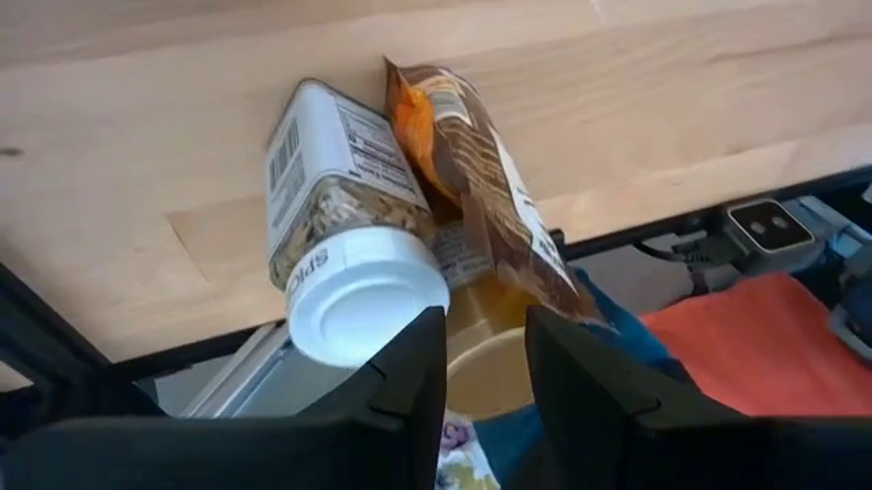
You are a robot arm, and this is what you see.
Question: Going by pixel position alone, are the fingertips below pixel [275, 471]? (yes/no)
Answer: no

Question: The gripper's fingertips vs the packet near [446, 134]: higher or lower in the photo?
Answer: lower

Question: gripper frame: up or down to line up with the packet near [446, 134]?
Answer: up

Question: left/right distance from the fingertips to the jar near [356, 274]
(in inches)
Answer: 1.2 to the left

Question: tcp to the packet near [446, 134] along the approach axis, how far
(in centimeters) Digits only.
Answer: 4.5

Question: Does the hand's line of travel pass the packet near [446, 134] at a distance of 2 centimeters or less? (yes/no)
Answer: no

